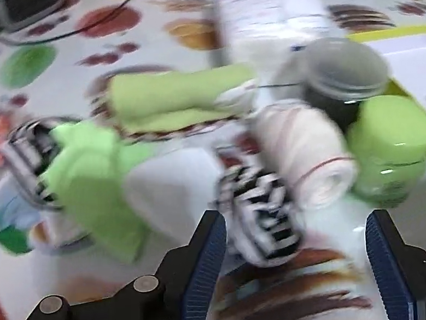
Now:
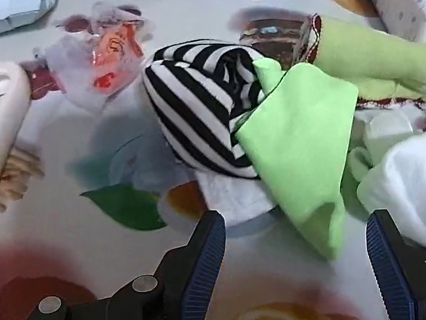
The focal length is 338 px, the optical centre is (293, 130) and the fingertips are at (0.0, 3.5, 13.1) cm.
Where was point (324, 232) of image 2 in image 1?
[118, 243]
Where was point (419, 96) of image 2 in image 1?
[228, 114]
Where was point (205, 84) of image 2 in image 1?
[26, 152]
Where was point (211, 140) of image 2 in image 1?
[29, 191]
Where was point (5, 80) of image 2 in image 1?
out of view
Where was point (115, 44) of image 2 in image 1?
[0, 131]
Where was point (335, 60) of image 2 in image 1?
[125, 109]
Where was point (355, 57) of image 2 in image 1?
[137, 103]
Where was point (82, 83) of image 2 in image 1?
out of view
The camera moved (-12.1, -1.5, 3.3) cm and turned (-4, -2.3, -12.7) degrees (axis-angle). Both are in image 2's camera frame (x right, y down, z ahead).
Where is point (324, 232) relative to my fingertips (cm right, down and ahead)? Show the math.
Match in image 1: (118, 243)
Lens distortion: too large to triangulate
Depth ≈ 14.5 cm
Right of the camera = (x − centre x) × depth ÷ focal length = (324 − 293) × 14.5 ÷ 338 = 1.3 cm
Down from the camera = (y − centre y) × depth ÷ focal length = (232 − 130) × 14.5 ÷ 338 = 4.4 cm
Offset = (right, down, depth) − fingertips = (1.3, 4.4, 14.5) − (0.0, 3.5, 13.1) = (1.3, 0.9, 1.4) cm
Would closing now pinch that exact spot? maybe
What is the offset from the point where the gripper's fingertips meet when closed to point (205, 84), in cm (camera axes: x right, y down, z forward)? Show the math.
Match in image 1: (26, 152)
Lens distortion: too large to triangulate
Depth ≈ 13.4 cm
Right of the camera = (x − centre x) × depth ÷ focal length = (205 − 293) × 13.4 ÷ 338 = -3.5 cm
Down from the camera = (y − centre y) × depth ÷ focal length = (84 − 130) × 13.4 ÷ 338 = -1.8 cm
Offset = (right, down, depth) − fingertips = (-3.5, -1.8, 13.4) − (0.0, 3.5, 13.1) = (-3.5, -5.3, 0.3) cm
Would closing now pinch that exact spot? no
